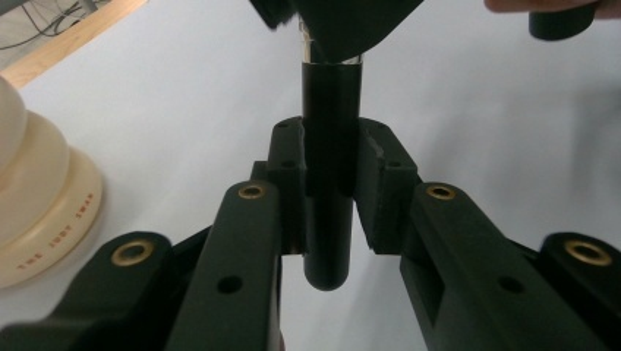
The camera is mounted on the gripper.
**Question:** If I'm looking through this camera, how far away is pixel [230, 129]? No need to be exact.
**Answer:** It's about 26 centimeters away.

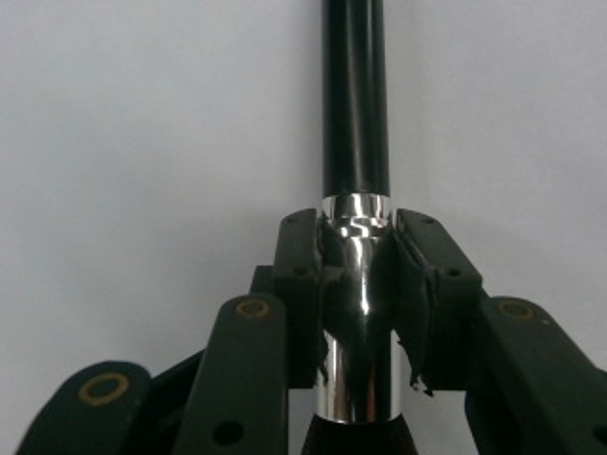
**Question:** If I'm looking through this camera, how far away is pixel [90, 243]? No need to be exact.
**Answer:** It's about 13 centimeters away.

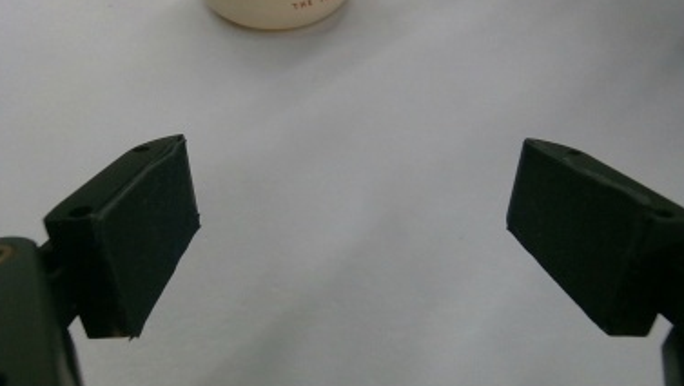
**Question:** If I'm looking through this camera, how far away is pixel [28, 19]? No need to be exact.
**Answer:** It's about 25 centimeters away.

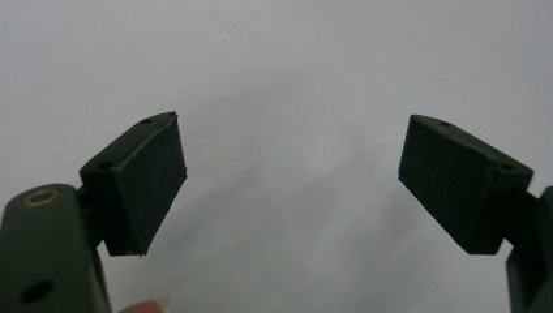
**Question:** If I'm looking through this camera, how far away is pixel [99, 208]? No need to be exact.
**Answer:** It's about 7 centimeters away.

